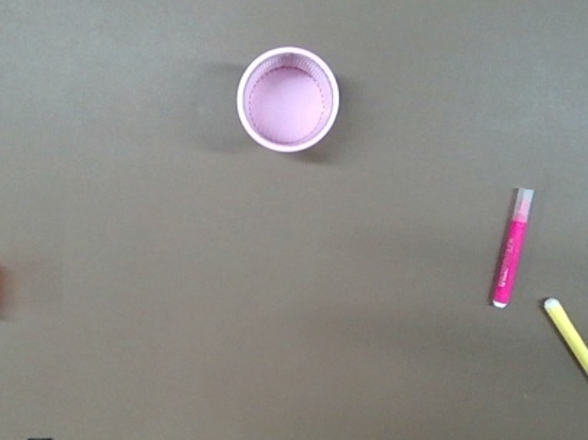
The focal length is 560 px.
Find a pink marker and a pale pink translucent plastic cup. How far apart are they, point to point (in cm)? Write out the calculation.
Pink marker: at (523, 197), depth ~ 59.6 cm
Pale pink translucent plastic cup: at (288, 89), depth ~ 57.8 cm
Gap across the image ~ 27.4 cm
Depth gap = 59.6 - 57.8 = 1.8 cm
Distance = sqrt(gap across the image**2 + depth gap**2) = sqrt(27.4**2 + 1.8**2) = 27.5 cm
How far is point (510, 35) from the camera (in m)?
0.564
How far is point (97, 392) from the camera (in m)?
0.673
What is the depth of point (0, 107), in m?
0.602
